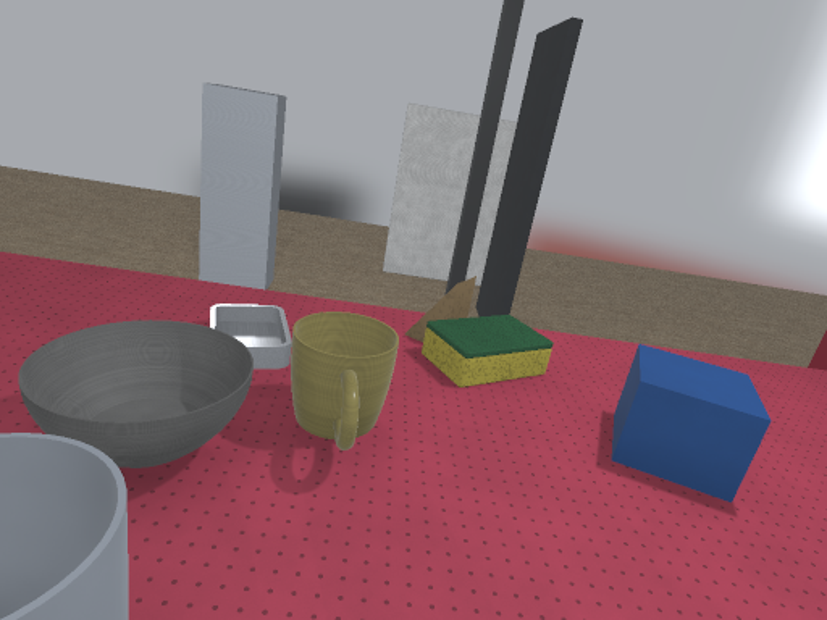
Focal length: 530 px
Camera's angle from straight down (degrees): 69
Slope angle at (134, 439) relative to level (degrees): 76
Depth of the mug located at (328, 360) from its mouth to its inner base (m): 0.064
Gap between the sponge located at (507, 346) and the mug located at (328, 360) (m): 0.082
